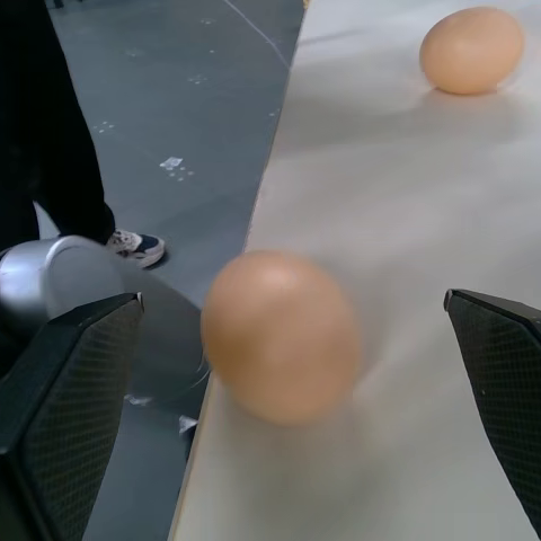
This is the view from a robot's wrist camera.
What's the z-distance of the edge egg at column 281, row 337 from the camera?
roughly 4.7 inches
What width must the gripper clear to close on the edge egg at column 281, row 337?
roughly 1.7 inches
